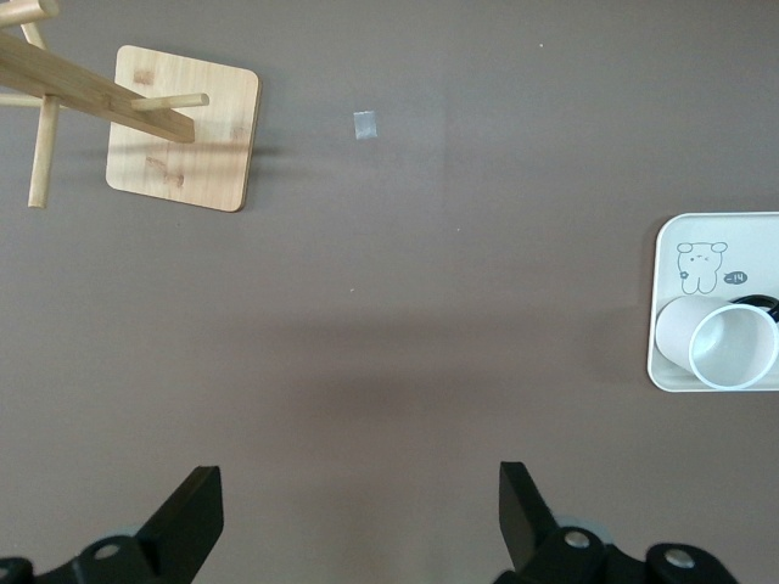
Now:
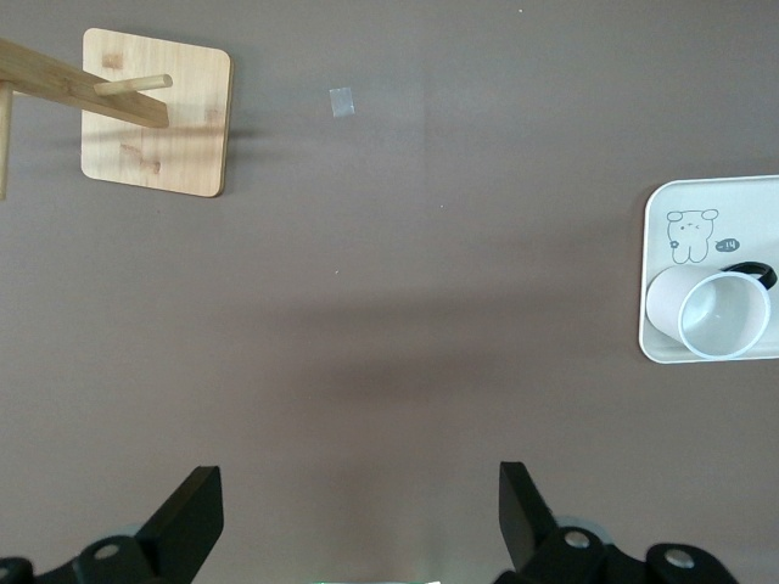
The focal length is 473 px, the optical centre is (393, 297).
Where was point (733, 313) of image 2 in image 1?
[741, 344]
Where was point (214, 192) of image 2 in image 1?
[235, 207]
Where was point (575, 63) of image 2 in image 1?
[592, 97]
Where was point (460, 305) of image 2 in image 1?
[473, 327]
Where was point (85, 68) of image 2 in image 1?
[119, 83]
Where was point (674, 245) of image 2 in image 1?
[684, 275]
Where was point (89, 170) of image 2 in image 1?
[113, 181]
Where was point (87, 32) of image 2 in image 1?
[121, 49]
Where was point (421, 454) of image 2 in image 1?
[428, 475]
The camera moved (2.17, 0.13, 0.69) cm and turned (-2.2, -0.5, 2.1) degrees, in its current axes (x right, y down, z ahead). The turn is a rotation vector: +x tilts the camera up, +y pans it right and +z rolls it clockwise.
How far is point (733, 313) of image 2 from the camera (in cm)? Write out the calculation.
Same point in image 1: (741, 344)
Lens distortion: small
Without the rotation = (741, 344) rotated by (2.2, 0.5, -2.1) degrees = (748, 313)
Shift in x = 748 - 733 = 15 px
Pixels from centre = 748 - 393 = 355 px
Depth = (focal length * move right - pixels from centre * move ahead) / shift = (473 * 2.17 - 355 * 0.69) / 15 = (1026.41 - 244.95) / 15 = 781.46 / 15 = 52.1 cm
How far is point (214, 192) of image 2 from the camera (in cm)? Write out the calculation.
Same point in image 1: (235, 207)
Lens distortion: small
Without the rotation = (235, 207) rotated by (2.2, 0.5, -2.1) degrees = (235, 194)
Shift in x = 235 - 214 = 21 px
Pixels from centre = 235 - 393 = -158 px
Depth = (focal length * move right - pixels from centre * move ahead) / shift = (473 * 2.17 - (-158) * 0.69) / 21 = (1026.41 - (-109.02)) / 21 = 1135.43 / 21 = 54.1 cm
